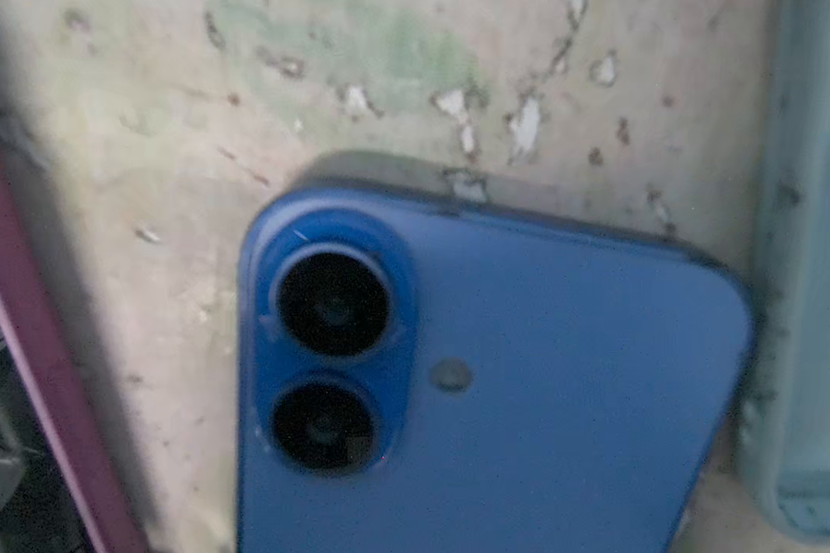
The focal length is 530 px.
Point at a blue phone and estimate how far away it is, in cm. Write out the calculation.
Location: (488, 377)
Opposite edges: (240, 461), (700, 465)
Size in the image = sqrt((700 - 240)^2 + (465 - 461)^2) = 460 px
Real size ≈ 6.9 cm
Distance = focal length * real size / size in the image = 530 * 6.9 / 460 = 8.0 cm
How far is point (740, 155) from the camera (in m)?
0.072
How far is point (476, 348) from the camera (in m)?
0.072
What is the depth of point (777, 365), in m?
0.079
